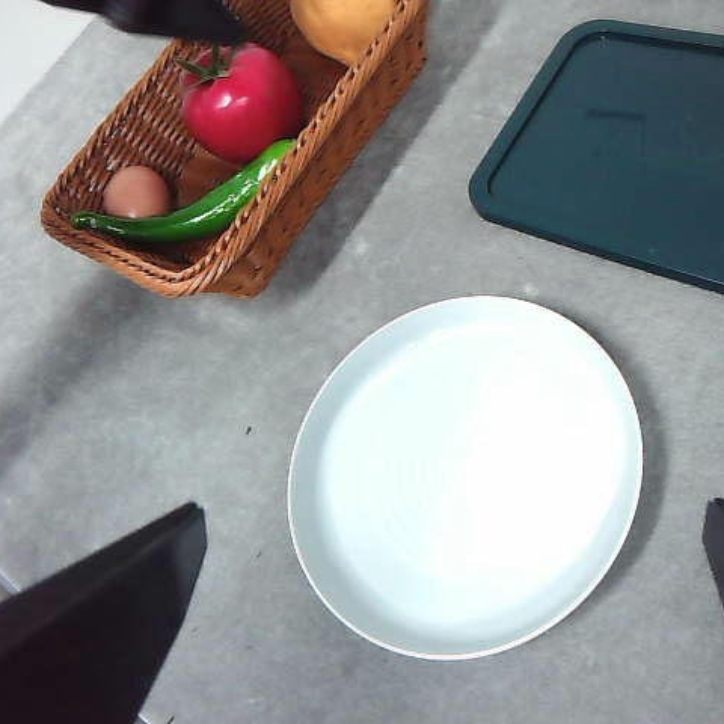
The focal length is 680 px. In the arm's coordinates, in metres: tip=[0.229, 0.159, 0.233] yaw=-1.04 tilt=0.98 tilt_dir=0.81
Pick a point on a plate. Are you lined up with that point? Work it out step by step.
Plate: pixel (466, 459)
Spot straight below the gripper: (636, 671)
Gap right in the picture ~ -0.071 m
Gap up in the picture ~ 0.101 m
Picture right, in the arm's axes = (cos(yaw), sin(yaw)) = (cos(-1.04), sin(-1.04)) = (0.506, -0.862)
Picture up, in the arm's axes = (-sin(yaw), cos(yaw)) = (0.862, 0.506)
Move = gap right * picture right + gap up * picture up = -0.071 * (0.506, -0.862) + 0.101 * (0.862, 0.506) = (0.051, 0.112) m
Goal = tip + move = (0.229, 0.159) + (0.051, 0.112) = (0.280, 0.271) m
Length of the move = sqrt(0.051**2 + 0.112**2) = 0.123 m
Lined up (within 0.02 m)? 0.123 >= 0.02, so no
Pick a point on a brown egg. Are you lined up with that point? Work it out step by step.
Brown egg: pixel (134, 192)
Spot straight below the gripper: (636, 671)
Gap right in the picture ~ -0.296 m
Gap up in the picture ~ 0.310 m
Picture right, in the arm's axes = (cos(yaw), sin(yaw)) = (cos(-1.04), sin(-1.04)) = (0.506, -0.862)
Picture up, in the arm's axes = (-sin(yaw), cos(yaw)) = (0.862, 0.506)
Move = gap right * picture right + gap up * picture up = -0.296 * (0.506, -0.862) + 0.310 * (0.862, 0.506) = (0.117, 0.412) m
Goal = tip + move = (0.229, 0.159) + (0.117, 0.412) = (0.346, 0.571) m
Length of the move = sqrt(0.117**2 + 0.412**2) = 0.428 m
Lined up (within 0.02 m)? 0.428 >= 0.02, so no
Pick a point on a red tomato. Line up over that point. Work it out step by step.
Red tomato: pixel (246, 106)
Spot straight below the gripper: (636, 671)
Gap right in the picture ~ -0.200 m
Gap up in the picture ~ 0.346 m
Picture right, in the arm's axes = (cos(yaw), sin(yaw)) = (cos(-1.04), sin(-1.04)) = (0.506, -0.862)
Picture up, in the arm's axes = (-sin(yaw), cos(yaw)) = (0.862, 0.506)
Move = gap right * picture right + gap up * picture up = -0.200 * (0.506, -0.862) + 0.346 * (0.862, 0.506) = (0.197, 0.347) m
Goal = tip + move = (0.229, 0.159) + (0.197, 0.347) = (0.426, 0.506) m
Length of the move = sqrt(0.197**2 + 0.347**2) = 0.399 m
Already lined up (within 0.02 m)? 0.399 >= 0.02, so no
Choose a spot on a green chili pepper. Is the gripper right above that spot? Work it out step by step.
Green chili pepper: pixel (216, 210)
Spot straight below the gripper: (636, 671)
Gap right in the picture ~ -0.232 m
Gap up in the picture ~ 0.286 m
Picture right, in the arm's axes = (cos(yaw), sin(yaw)) = (cos(-1.04), sin(-1.04)) = (0.506, -0.862)
Picture up, in the arm's axes = (-sin(yaw), cos(yaw)) = (0.862, 0.506)
Move = gap right * picture right + gap up * picture up = -0.232 * (0.506, -0.862) + 0.286 * (0.862, 0.506) = (0.129, 0.345) m
Goal = tip + move = (0.229, 0.159) + (0.129, 0.345) = (0.358, 0.504) m
Length of the move = sqrt(0.129**2 + 0.345**2) = 0.368 m
Lined up (within 0.02 m)? 0.368 >= 0.02, so no
